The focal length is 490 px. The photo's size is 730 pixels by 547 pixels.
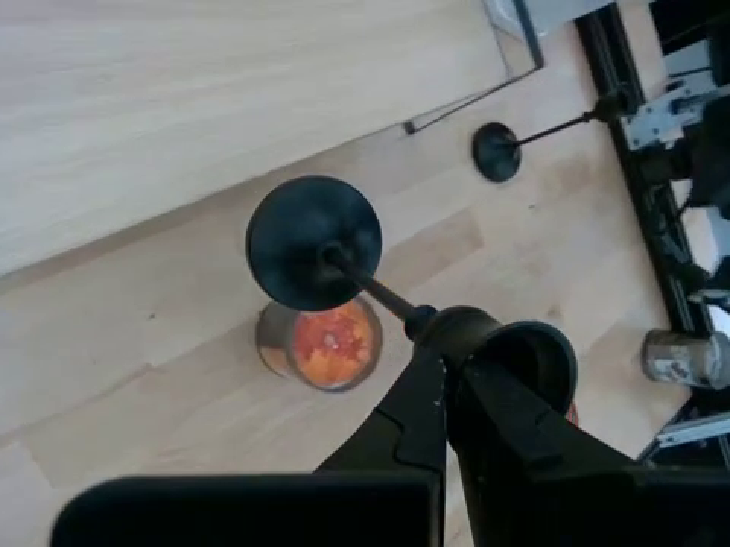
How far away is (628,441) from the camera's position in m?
0.665

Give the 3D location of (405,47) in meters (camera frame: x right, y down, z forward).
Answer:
(0.028, -0.154, 0.335)

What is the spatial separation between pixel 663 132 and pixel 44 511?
0.838 m

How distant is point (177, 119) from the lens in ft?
0.869

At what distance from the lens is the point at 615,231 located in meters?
0.671

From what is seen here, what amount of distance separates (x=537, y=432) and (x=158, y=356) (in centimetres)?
37.7

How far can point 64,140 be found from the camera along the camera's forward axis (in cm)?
24.0

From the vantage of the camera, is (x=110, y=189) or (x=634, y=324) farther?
(x=634, y=324)

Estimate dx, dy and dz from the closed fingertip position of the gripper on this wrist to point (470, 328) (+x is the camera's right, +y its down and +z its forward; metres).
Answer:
(0.008, -0.008, 0.003)

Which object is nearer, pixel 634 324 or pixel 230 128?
pixel 230 128

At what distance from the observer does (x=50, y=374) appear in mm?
359

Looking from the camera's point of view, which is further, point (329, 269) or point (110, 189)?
point (110, 189)

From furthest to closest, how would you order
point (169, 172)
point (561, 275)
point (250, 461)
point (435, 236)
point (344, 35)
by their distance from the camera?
point (561, 275) > point (435, 236) > point (250, 461) > point (344, 35) > point (169, 172)

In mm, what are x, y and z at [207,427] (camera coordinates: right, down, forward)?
(-127, 126, 406)

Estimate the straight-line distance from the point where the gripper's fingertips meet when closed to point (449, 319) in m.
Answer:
0.015

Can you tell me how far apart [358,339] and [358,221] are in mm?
204

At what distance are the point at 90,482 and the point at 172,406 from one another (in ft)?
0.242

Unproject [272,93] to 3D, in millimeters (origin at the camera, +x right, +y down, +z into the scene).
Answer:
(-53, -105, 290)

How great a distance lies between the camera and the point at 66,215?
24.0 centimetres

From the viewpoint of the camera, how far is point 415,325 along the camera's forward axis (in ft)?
0.446

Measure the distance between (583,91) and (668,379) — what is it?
41.9 cm

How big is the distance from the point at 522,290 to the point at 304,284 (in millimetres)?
440

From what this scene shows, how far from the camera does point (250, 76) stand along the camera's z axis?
0.284 meters

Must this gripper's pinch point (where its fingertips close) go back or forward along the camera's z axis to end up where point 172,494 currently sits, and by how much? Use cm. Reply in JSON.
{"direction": "back", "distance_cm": 7.2}

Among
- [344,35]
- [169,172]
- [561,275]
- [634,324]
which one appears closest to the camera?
[169,172]

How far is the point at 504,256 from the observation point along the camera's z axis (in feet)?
1.863

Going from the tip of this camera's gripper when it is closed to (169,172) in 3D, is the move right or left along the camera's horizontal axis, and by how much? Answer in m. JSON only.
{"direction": "left", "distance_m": 0.118}
